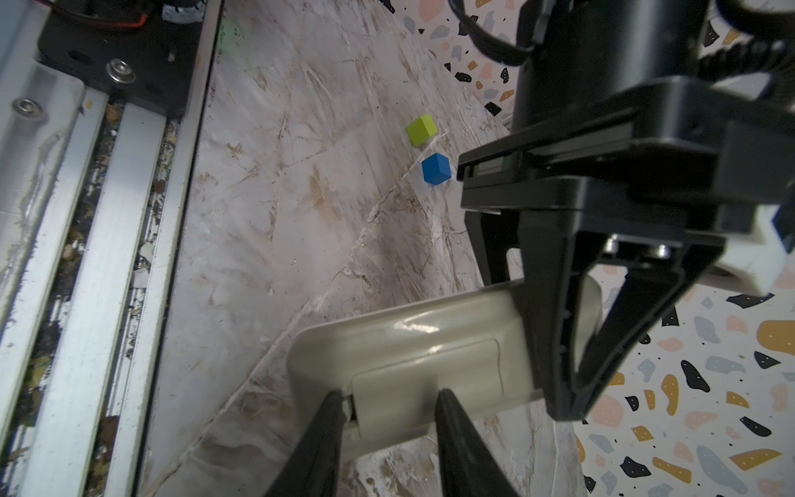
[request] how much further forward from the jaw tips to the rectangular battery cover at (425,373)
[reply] 0.3 inches
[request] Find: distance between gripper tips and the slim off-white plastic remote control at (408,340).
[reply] 0.8 inches
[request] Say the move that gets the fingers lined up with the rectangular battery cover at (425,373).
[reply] 0.5 inches right; 0.2 inches up
